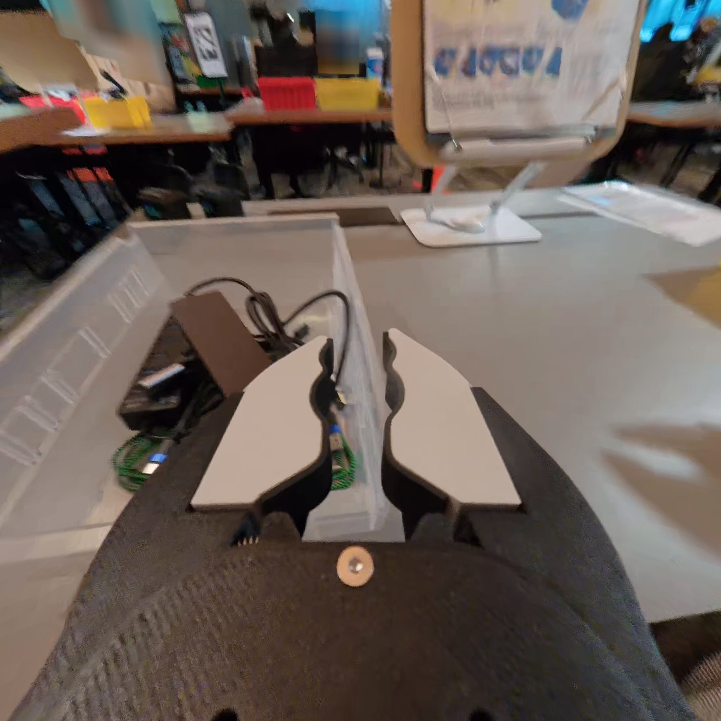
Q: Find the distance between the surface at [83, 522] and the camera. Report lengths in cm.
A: 20.2cm
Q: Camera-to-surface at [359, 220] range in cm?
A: 59.5cm
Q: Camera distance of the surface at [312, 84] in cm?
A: 140.6cm
